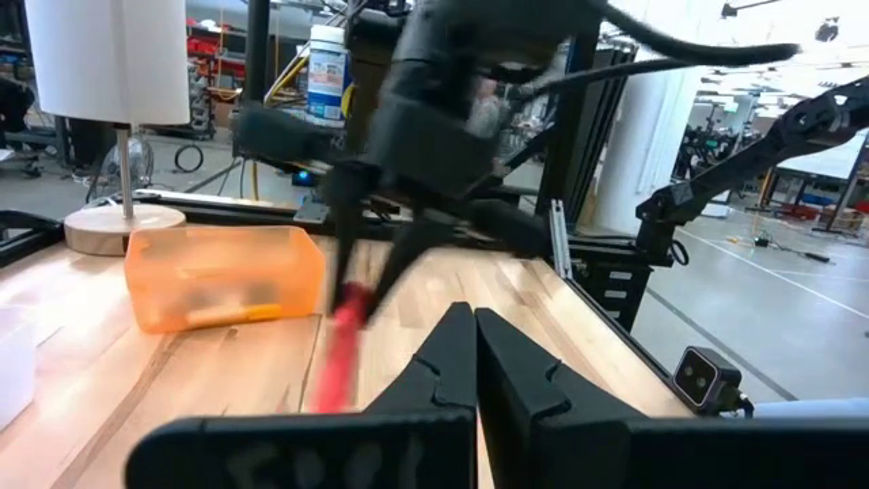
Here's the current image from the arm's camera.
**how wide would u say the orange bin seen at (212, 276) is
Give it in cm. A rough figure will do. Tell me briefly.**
Something like 10 centimeters.

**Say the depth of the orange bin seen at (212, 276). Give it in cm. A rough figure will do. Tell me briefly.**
That's 42 centimeters.

